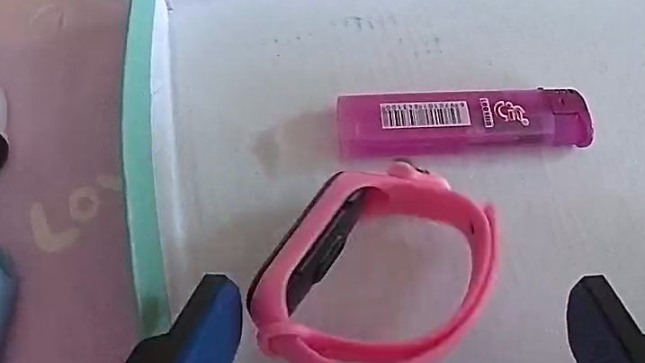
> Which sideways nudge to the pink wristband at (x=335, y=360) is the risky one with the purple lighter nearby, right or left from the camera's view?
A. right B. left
A
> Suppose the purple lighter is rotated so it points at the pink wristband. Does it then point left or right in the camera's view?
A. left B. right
A
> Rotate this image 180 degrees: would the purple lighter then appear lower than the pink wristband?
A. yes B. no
A
